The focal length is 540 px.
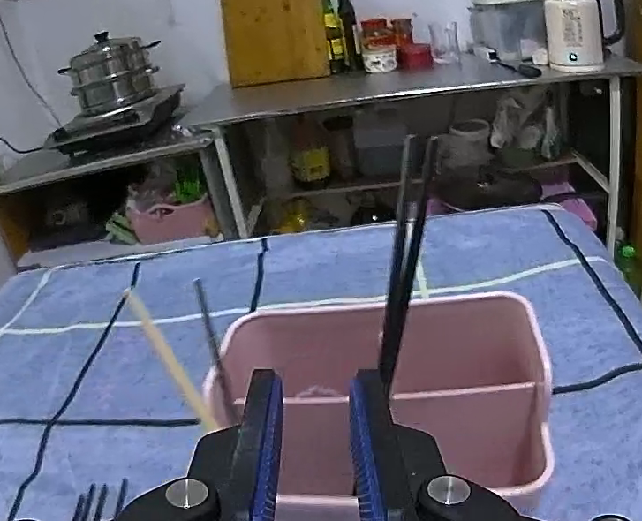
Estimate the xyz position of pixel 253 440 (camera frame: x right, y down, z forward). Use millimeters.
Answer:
(-12, 32, 92)

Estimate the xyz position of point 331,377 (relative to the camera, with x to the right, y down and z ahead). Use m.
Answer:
(0.006, 0.063, 0.289)

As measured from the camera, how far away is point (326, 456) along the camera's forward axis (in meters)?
0.254

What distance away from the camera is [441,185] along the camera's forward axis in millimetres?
1473

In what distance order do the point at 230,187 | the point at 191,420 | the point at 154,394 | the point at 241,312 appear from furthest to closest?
the point at 230,187, the point at 241,312, the point at 154,394, the point at 191,420

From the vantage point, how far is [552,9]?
3.633 ft

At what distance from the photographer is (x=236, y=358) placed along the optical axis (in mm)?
266

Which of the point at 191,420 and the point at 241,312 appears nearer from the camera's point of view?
the point at 191,420

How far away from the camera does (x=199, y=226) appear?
1378 mm

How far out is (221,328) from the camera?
0.516 m

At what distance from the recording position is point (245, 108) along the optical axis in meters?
1.315

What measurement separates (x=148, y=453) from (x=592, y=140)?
58.58 inches

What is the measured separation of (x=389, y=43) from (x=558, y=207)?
1061mm

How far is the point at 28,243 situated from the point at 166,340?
1247 millimetres

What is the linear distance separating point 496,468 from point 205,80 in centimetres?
162.4

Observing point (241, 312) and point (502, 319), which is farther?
point (241, 312)

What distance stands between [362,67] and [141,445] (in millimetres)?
1391

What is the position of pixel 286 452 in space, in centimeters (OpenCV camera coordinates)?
(-1.7, 9.4, 25.5)

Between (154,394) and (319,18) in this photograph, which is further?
(319,18)

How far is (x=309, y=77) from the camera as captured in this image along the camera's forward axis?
5.074ft

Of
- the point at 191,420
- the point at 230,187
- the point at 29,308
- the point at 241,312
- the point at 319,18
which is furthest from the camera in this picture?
the point at 319,18

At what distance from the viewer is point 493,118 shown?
5.109 ft

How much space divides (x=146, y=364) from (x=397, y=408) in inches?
12.60
